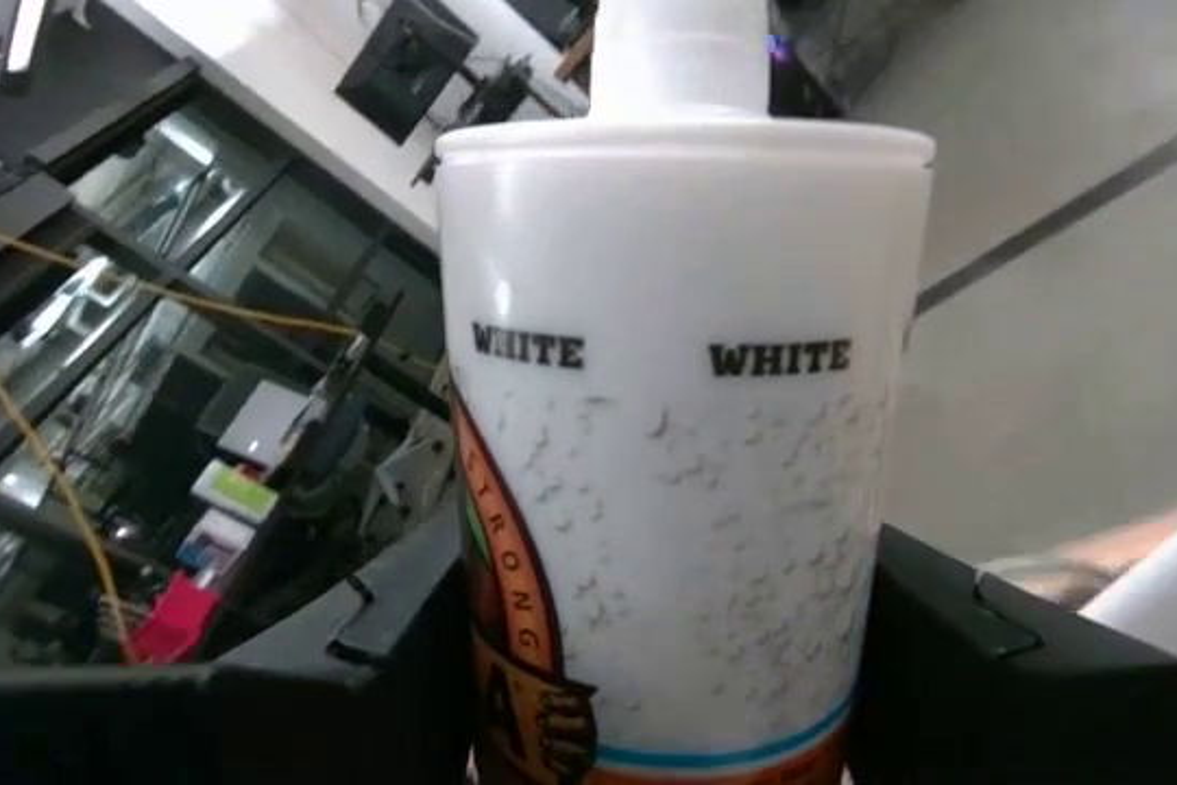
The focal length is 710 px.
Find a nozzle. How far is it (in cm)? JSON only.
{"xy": [681, 44], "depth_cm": 6.6}
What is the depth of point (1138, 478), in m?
1.029
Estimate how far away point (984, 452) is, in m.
1.248
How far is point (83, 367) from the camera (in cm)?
306.7
